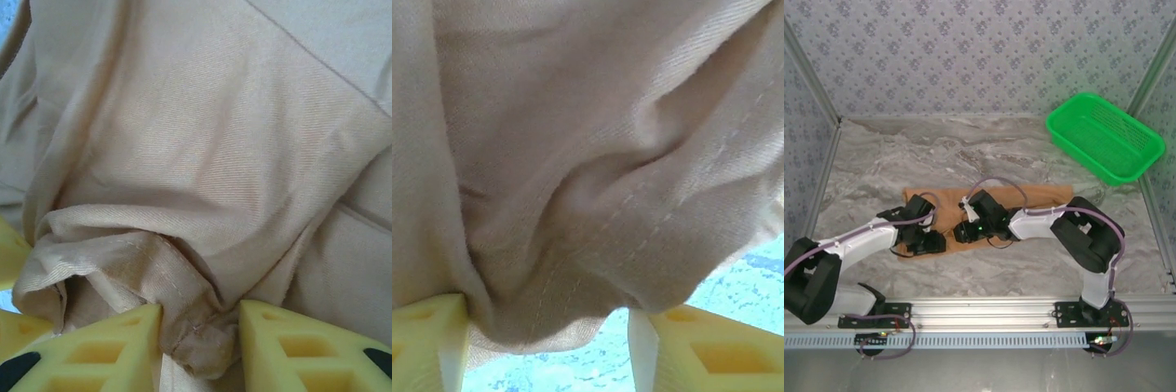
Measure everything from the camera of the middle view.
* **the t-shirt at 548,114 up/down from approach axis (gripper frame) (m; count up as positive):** +0.044
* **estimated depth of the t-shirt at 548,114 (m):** 0.081
